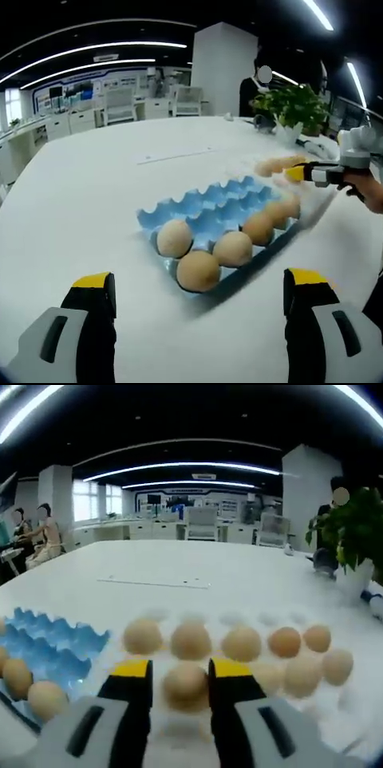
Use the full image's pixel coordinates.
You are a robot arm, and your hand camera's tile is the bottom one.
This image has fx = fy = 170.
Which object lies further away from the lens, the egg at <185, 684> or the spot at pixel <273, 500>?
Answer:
spot at pixel <273, 500>
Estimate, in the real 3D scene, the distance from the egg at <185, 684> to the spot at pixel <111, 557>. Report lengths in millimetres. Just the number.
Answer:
601
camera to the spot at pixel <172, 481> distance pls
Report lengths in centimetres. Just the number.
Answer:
523.9
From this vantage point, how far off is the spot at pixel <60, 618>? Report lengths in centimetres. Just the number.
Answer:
17.6
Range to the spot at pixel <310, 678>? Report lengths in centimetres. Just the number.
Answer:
9.9
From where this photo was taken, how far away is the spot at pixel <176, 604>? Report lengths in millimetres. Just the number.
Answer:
301
